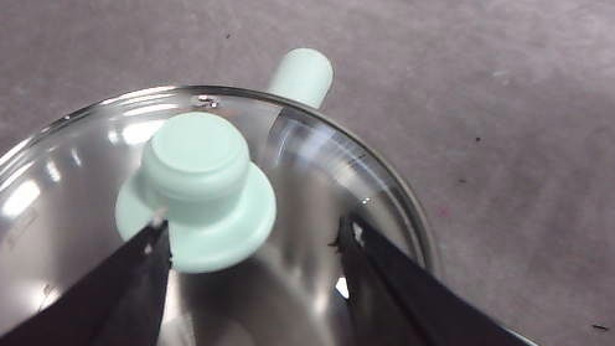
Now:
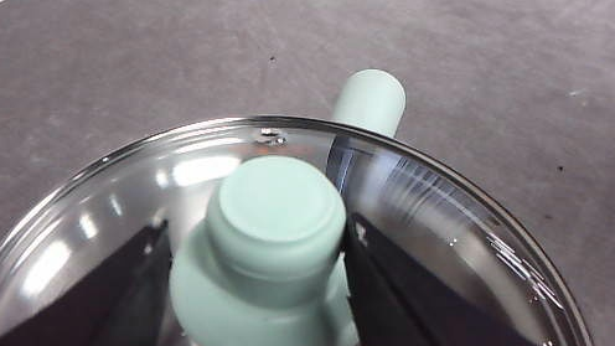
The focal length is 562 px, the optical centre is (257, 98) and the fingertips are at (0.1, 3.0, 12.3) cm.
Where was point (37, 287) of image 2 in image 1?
[13, 213]
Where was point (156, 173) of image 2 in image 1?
[109, 131]
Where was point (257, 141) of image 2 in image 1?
[194, 106]
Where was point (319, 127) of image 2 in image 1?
[246, 94]
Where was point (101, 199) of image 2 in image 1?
[63, 150]
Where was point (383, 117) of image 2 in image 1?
[312, 89]
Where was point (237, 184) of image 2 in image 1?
[165, 131]
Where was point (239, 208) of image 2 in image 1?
[167, 149]
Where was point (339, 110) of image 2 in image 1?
[273, 83]
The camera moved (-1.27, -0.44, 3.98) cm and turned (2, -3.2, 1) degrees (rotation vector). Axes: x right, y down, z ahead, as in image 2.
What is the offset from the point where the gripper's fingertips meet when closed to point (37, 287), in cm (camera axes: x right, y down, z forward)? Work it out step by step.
Match in image 1: (13, 213)
Lens distortion: small
With the camera's turn undone = (13, 213) rotated by (-2, 3.2, -1) degrees = (50, 235)
Shift in y = 235 - 287 = -52 px
Pixels from centre = 235 - 98 = 137 px
Depth = (focal length · move down - pixels from centre · move ahead) / shift = (562 · (-0.44) - 137 · 3.98) / (-52) = (-247.28 - 545.26) / (-52) = -792.54 / (-52) = 15.2 cm
Right of the camera = (x - centre x) · depth / focal length = (37 - 257) · 15.2 / 562 = -6.0 cm
Down from the camera = (y - centre y) · depth / focal length = (287 - 98) · 15.2 / 562 = 5.1 cm
From the fingertips = (right, down, depth) - fingertips = (-6.0, 5.1, 15.2) - (0.1, 3.0, 12.3) = (-6.1, 2.1, 2.9) cm
Is that point where the fingertips would close? no
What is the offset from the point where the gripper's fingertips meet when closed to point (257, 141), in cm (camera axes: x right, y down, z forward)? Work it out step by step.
Match in image 1: (194, 106)
Lens distortion: small
With the camera's turn undone = (194, 106) rotated by (-2, 3.2, -1) degrees = (226, 126)
Shift in x = 226 - 257 = -31 px
Pixels from centre = 226 - 257 = -31 px
Depth = (focal length · move right - pixels from centre · move ahead) / shift = (562 · (-1.27) - (-31) · 3.98) / (-31) = (-713.74 - (-123.38)) / (-31) = -590.36 / (-31) = 19.0 cm
Right of the camera = (x - centre x) · depth / focal length = (257 - 257) · 19.0 / 562 = 0.0 cm
Down from the camera = (y - centre y) · depth / focal length = (141 - 98) · 19.0 / 562 = 1.5 cm
From the fingertips = (right, down, depth) - fingertips = (0.0, 1.5, 19.0) - (0.1, 3.0, 12.3) = (-0.1, -1.5, 6.7) cm
Is that point where the fingertips would close? no
